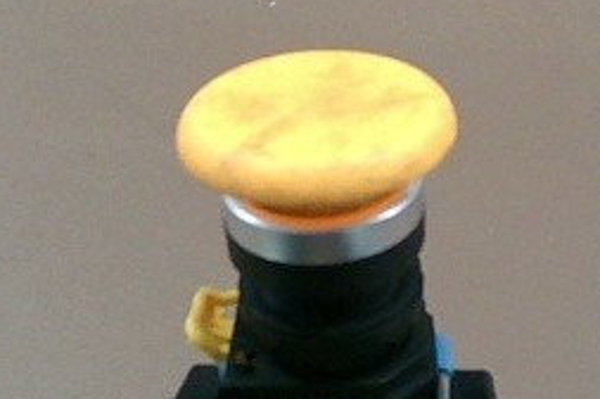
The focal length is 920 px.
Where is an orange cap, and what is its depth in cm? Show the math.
Position in the image: (318, 124)
Edges: (176, 133), (456, 133)
Size in pixels = 456 - 176 = 280 px
Physical size ≈ 4.0 cm
Distance = focal length · physical size / size in pixels = 920 · 4.0 / 280 = 13.1 cm
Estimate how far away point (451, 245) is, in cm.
25.4
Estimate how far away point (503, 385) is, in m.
0.214
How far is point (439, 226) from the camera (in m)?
0.260
